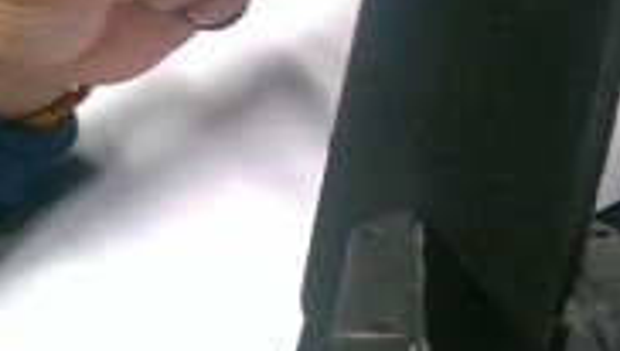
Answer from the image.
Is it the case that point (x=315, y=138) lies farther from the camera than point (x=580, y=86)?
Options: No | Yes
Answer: Yes
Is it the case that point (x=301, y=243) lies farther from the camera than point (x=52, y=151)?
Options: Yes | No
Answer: No
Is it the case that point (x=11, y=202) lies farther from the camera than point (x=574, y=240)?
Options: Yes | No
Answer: Yes
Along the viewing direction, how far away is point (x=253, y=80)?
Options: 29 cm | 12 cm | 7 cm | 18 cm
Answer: 29 cm
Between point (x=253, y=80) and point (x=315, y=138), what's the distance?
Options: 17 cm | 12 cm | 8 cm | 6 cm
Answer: 6 cm
